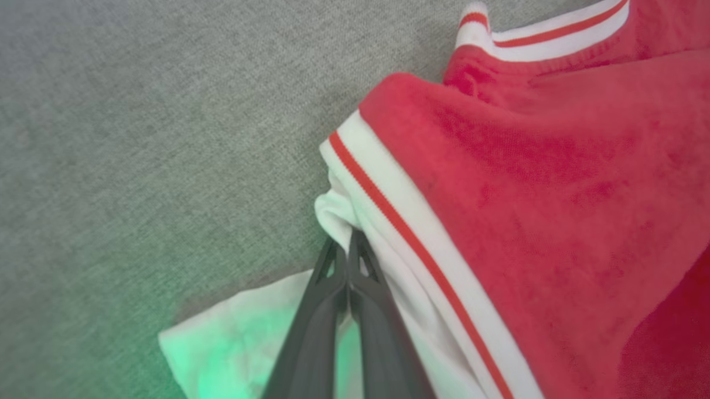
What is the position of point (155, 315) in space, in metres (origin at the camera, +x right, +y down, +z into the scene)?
(-0.073, 0.043, 0.104)

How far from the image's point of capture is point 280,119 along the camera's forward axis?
0.12 meters

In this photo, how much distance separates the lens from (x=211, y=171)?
11.1 cm

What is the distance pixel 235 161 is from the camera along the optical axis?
112 mm

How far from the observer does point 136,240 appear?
10.5 centimetres

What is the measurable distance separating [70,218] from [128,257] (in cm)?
2.7

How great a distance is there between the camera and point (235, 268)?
0.10 metres

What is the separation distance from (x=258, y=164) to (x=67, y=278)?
3.20 inches

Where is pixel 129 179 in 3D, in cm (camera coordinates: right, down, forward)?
(-8.7, -0.8, 10.8)

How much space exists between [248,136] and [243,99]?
0.047ft

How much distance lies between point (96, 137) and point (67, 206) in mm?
28

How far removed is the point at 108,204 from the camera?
0.10m

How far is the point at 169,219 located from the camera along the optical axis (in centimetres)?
10.8

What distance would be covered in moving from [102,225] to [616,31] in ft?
0.83

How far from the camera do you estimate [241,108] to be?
112mm

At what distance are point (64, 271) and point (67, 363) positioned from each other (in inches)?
1.32

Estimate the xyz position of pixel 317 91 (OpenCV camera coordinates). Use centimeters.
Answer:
(-1.6, -4.5, 11.6)

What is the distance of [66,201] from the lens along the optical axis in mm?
102
